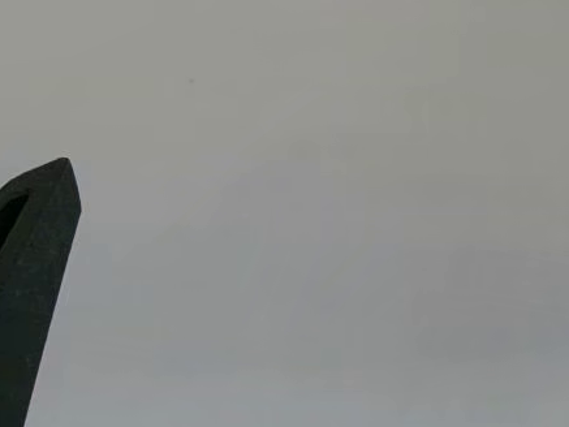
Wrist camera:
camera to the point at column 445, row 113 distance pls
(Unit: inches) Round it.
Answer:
~18in
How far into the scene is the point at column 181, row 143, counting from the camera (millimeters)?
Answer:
~445mm
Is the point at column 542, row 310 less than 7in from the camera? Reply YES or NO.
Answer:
NO
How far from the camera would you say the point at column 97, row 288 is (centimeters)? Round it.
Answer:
~36cm
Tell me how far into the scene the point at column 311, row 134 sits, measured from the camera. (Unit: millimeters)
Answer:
~448mm
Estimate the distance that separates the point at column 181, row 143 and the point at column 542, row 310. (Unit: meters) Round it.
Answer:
~0.20m
